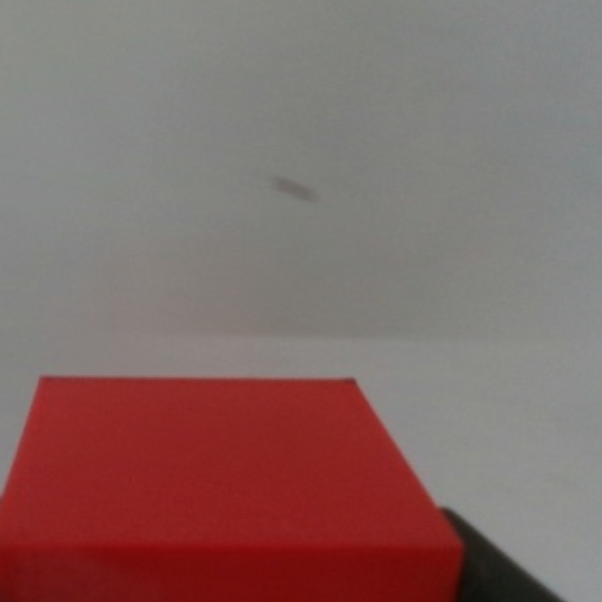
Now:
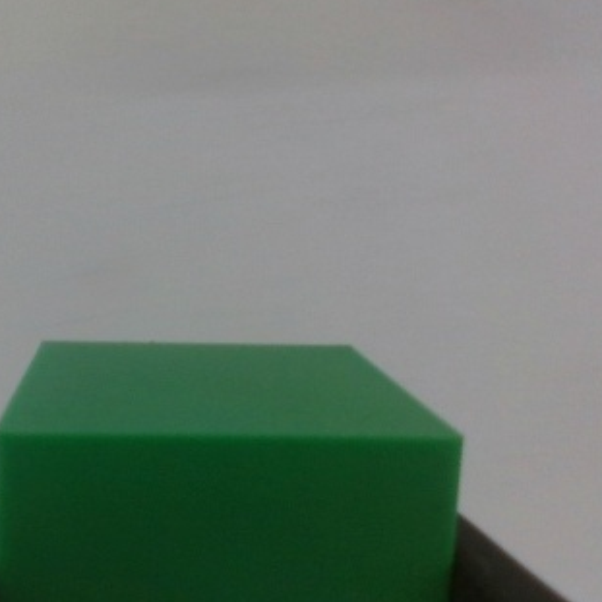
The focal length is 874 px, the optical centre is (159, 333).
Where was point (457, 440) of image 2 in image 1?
moved
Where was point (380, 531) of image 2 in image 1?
moved
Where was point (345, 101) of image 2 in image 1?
out of view
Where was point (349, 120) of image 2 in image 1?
out of view
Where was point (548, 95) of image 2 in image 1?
out of view
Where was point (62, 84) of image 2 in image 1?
out of view
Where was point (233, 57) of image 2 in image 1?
out of view
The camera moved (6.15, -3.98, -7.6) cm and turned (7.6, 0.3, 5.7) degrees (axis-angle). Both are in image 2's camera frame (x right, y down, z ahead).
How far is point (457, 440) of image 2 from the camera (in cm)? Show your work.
Match in image 1: it moved, so can't triangulate
Estimated depth: about 12.1 cm
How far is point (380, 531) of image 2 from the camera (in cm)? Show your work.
Match in image 1: it moved, so can't triangulate
Estimated depth: about 10.9 cm
